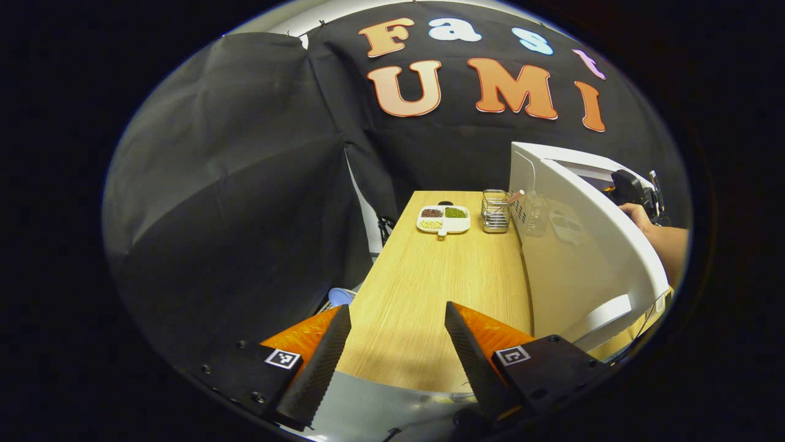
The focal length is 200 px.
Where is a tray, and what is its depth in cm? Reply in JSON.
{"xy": [454, 224], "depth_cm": 56.4}
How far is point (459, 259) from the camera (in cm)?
44.4
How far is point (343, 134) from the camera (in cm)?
83.0
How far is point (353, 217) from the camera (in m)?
1.04
